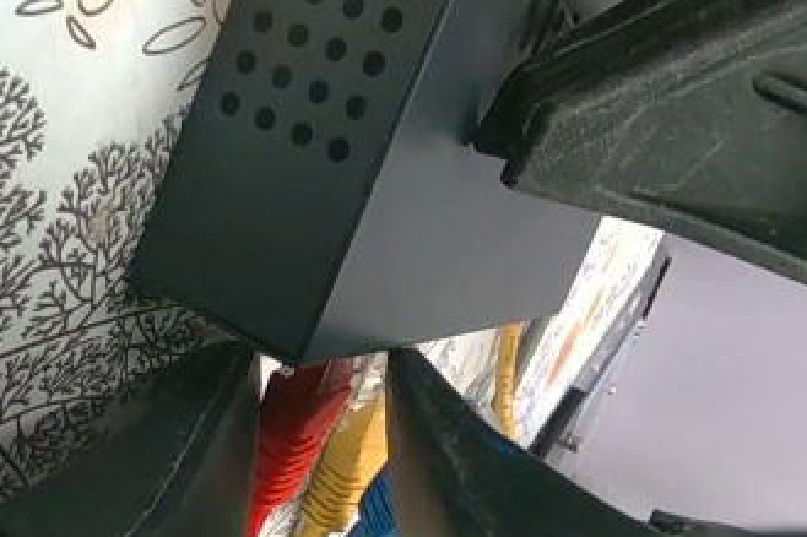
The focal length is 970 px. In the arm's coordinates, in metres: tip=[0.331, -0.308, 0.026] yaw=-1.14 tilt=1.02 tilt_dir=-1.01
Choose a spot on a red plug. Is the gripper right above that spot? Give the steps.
Red plug: at (302, 403)
Spot straight below the gripper: (315, 363)
Error right in the image: about -0.004 m
Error up in the image: about -0.006 m
Image right, in the arm's axes = (cos(yaw), sin(yaw)) = (cos(-1.14), sin(-1.14)) = (0.418, -0.909)
Image up, in the arm's axes = (-sin(yaw), cos(yaw)) = (0.909, 0.418)
Move = error right * image right + error up * image up = -0.004 * (0.418, -0.909) + (-0.006) * (0.909, 0.418) = (-0.007, 0.001) m
Target = tip + move = (0.331, -0.308) + (-0.007, 0.001) = (0.324, -0.307) m
Distance to move = sqrt((-0.007)^2 + 0.001^2) = 0.007 m
Lined up (within 0.02 m)? 0.007 < 0.02, so yes
